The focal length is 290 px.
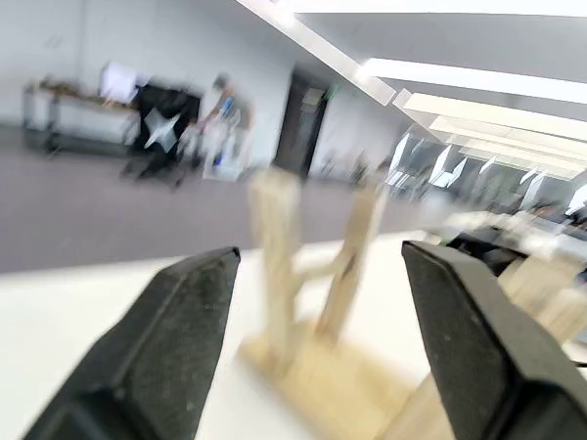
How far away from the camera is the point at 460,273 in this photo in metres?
0.066

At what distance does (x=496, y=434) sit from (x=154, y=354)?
66 mm

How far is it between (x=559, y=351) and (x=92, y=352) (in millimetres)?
83

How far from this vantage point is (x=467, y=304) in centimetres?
5.9

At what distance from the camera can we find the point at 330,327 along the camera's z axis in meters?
0.373

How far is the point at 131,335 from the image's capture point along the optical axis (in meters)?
0.055

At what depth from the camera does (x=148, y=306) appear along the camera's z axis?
2.40 inches

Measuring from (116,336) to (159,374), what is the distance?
0.011 metres

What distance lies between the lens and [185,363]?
0.066 meters

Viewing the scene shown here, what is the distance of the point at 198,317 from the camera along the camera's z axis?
0.238 ft

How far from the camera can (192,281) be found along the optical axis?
7.0 centimetres

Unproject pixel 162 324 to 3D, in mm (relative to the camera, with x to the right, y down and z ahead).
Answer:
(-26, 21, 58)

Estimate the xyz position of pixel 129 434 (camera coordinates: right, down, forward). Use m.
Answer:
(-0.029, 0.038, 0.050)

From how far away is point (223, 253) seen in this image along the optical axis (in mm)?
92

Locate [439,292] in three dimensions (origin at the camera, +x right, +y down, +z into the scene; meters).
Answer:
(0.036, 0.018, 0.070)
